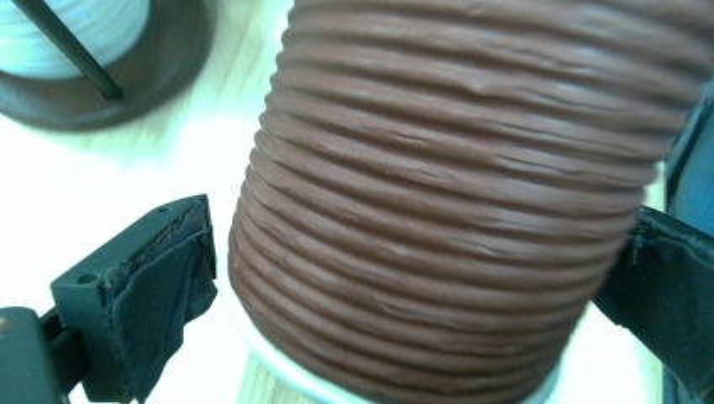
<question>Give me the range from the camera to the surface at (179, 379).
(A) 14 cm
(B) 27 cm</question>
<answer>A</answer>
<question>The surface at (179, 19): less than 11 cm from camera?
(A) No
(B) Yes</question>
<answer>A</answer>
<question>How far from the camera would you say the surface at (90, 128) is?
(A) 154 cm
(B) 72 cm
(C) 16 cm
(D) 34 cm</question>
<answer>C</answer>
